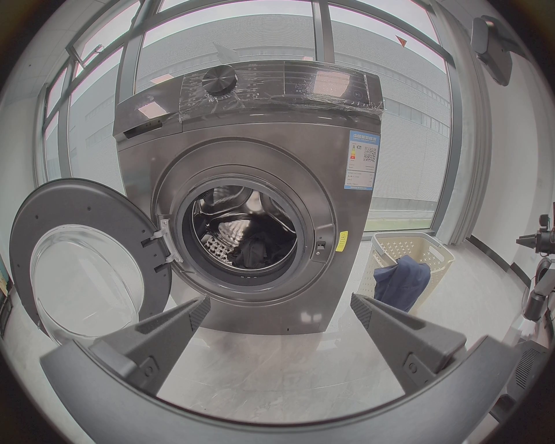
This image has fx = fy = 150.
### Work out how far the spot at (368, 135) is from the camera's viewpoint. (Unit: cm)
roughly 22.6cm

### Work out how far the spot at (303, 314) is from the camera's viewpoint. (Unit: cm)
roughly 44.7cm

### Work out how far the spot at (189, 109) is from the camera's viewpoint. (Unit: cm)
roughly 20.1cm

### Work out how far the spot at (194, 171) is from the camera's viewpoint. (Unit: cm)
roughly 26.8cm

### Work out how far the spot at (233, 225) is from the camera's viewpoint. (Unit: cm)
roughly 63.4cm

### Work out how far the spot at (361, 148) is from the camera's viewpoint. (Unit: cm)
roughly 23.7cm

